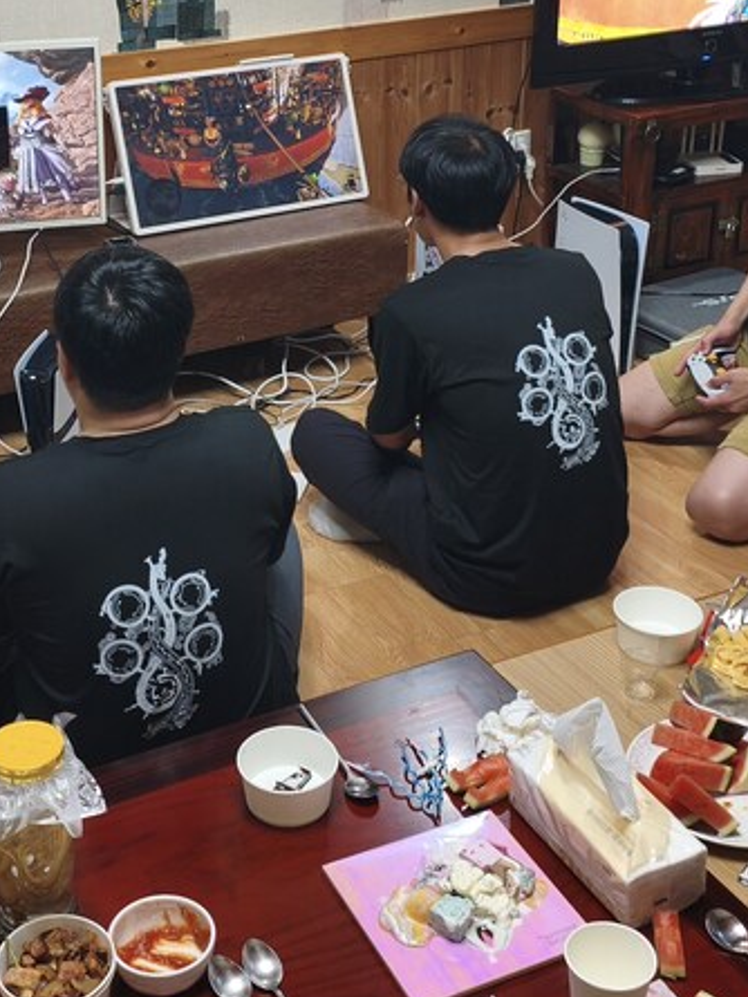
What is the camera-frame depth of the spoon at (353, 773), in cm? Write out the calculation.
Opposite edges: (294, 706), (383, 791)
Physical size parallel to the image plane ≈ 15.3 cm
Size in the image = √((383 - 294)² + (791 - 706)²) = 123 px
Focal length ≈ 1510 px
Depth = focal length × physical size / size in the image = 1510 × 15.3 / 123 = 187.8 cm
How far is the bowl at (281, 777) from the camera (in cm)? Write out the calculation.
Opposite edges: (234, 764), (340, 764)
Physical size parallel to the image plane ≈ 13.0 cm
Size in the image = 340 - 234 = 106 px
Depth = focal length × physical size / size in the image = 1510 × 13.0 / 106 = 185.2 cm
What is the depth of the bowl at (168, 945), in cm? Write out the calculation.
Opposite edges: (109, 937), (216, 937)
Physical size parallel to the image plane ≈ 11.1 cm
Size in the image = 216 - 109 = 107 px
Depth = focal length × physical size / size in the image = 1510 × 11.1 / 107 = 156.6 cm
